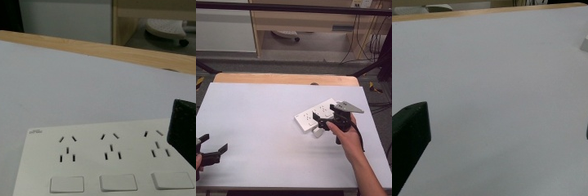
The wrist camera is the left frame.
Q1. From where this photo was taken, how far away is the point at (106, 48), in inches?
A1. 17.8 in

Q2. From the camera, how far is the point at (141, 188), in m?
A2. 0.167 m

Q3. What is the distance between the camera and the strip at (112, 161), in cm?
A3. 18.5 cm

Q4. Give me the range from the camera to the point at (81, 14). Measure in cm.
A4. 148.2 cm

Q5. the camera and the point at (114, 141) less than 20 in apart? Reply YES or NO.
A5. YES

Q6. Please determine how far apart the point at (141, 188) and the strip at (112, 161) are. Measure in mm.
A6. 32 mm

